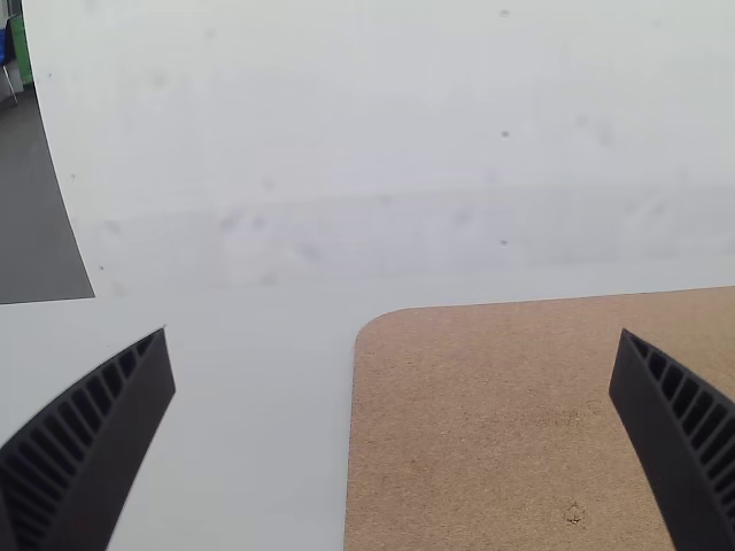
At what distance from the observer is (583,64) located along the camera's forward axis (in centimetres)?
62.7

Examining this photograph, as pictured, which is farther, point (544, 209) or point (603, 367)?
point (544, 209)

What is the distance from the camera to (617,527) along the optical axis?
0.291 metres

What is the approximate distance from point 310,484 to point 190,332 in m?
0.174

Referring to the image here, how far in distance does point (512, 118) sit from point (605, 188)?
0.151 meters

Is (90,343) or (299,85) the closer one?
(90,343)

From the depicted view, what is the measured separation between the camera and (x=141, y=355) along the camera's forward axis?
11.6 centimetres

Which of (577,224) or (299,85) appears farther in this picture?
(577,224)

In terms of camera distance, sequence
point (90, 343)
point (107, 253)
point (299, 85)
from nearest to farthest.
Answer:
1. point (90, 343)
2. point (299, 85)
3. point (107, 253)

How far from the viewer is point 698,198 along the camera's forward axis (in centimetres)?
72.7

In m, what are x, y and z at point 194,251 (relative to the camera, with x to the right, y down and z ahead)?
(-0.258, -0.045, 0.776)

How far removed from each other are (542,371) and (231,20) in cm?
47.5

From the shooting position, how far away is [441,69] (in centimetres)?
63.7

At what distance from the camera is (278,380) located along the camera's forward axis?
1.333 feet

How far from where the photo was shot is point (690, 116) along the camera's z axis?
0.658 m

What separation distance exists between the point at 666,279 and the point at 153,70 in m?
0.566

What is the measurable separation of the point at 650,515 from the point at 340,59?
53.0 cm

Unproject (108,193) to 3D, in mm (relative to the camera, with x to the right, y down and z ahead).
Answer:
(-365, -119, 721)

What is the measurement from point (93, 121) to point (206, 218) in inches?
7.73

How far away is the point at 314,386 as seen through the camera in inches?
15.76

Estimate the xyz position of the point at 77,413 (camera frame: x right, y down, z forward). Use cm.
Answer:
(-5.3, 2.1, 9.0)

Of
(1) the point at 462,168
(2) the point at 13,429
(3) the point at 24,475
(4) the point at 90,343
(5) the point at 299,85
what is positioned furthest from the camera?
(1) the point at 462,168

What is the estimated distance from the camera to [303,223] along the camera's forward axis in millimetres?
754
